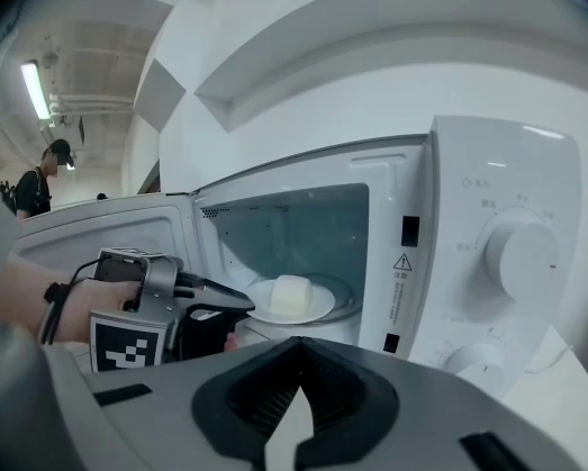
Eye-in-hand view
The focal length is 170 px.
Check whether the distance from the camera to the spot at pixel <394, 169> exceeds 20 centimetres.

No

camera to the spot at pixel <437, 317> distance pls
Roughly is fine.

7 centimetres

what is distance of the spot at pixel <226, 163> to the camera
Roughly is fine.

67 centimetres

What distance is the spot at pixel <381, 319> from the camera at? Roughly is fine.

12 centimetres

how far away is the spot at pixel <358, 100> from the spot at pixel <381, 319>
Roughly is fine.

49 centimetres

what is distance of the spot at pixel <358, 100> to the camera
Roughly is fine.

36 centimetres

